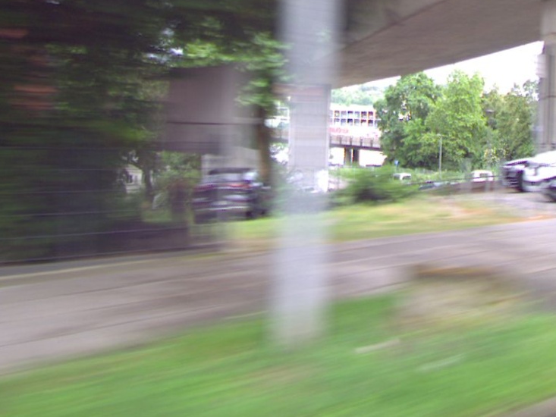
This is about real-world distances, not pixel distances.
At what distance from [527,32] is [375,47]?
981cm

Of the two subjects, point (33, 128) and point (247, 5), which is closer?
point (33, 128)

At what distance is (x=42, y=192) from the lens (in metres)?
7.68

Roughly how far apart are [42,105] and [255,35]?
4.21 metres

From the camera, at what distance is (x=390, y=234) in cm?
945

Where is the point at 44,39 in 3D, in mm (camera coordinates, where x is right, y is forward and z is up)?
(-2107, 6904, 1482)

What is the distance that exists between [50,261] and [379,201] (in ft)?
35.6

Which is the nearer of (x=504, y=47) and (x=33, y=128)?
(x=33, y=128)

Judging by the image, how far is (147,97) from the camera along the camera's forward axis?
332 inches

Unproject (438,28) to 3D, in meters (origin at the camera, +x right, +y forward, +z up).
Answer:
(7.72, 35.08, 8.31)

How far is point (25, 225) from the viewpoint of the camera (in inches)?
288

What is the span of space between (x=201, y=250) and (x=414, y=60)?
46.9m

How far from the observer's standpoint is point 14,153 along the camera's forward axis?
23.0 ft

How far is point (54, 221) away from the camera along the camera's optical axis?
753cm

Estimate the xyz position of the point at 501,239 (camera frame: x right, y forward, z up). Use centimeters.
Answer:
(270, 899, -37)

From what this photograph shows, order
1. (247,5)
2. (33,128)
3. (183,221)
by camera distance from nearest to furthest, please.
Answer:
(33,128) < (183,221) < (247,5)

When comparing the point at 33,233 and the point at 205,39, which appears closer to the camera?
the point at 33,233

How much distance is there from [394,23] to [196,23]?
1042 inches

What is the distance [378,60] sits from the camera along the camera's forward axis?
52.2m

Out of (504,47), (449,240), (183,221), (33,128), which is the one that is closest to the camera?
(33,128)

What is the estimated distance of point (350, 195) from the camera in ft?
60.3

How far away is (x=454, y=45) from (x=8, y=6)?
128 ft

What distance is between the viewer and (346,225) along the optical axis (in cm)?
1171
